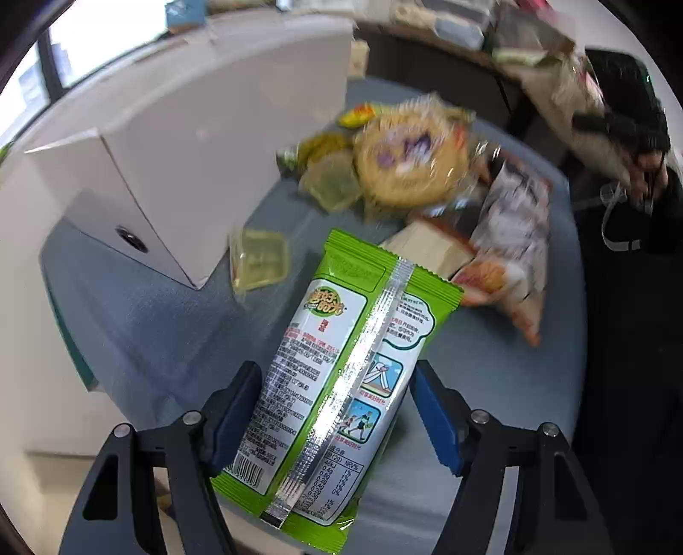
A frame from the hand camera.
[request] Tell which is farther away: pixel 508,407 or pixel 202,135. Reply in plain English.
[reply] It would be pixel 508,407.
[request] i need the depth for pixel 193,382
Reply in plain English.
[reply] The depth is 0.145 m.
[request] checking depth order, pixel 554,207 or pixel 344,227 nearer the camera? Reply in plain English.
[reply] Should be pixel 344,227.
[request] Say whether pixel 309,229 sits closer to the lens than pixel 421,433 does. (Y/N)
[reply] N
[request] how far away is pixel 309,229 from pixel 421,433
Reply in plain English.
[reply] I get 0.168 m.
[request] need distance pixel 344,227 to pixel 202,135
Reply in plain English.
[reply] Straight line: 0.129 m.
